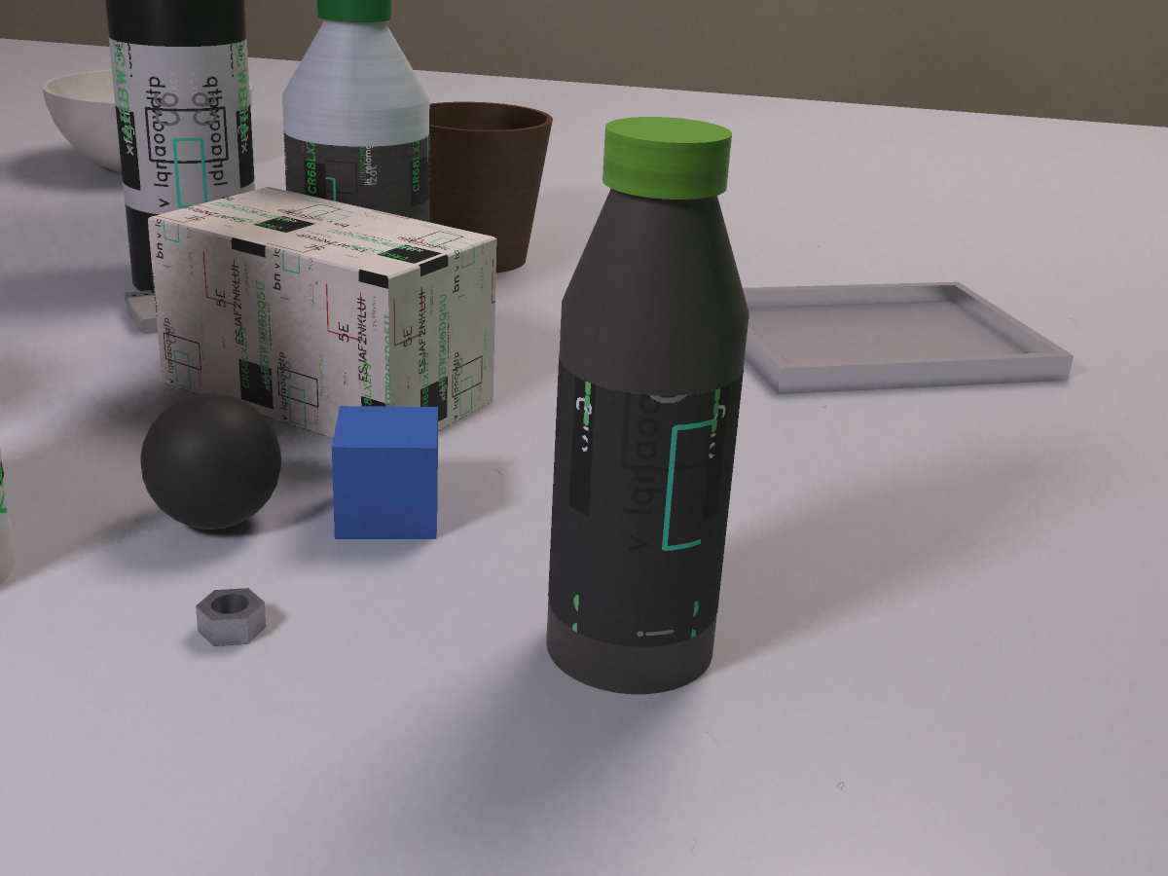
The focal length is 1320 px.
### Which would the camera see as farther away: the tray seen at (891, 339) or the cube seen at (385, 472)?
tray

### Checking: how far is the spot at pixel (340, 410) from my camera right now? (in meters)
0.431

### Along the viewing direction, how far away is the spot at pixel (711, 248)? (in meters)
0.311

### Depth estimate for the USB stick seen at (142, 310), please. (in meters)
0.580

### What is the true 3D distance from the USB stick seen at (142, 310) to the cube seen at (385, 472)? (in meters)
0.225

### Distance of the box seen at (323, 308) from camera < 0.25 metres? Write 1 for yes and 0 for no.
0

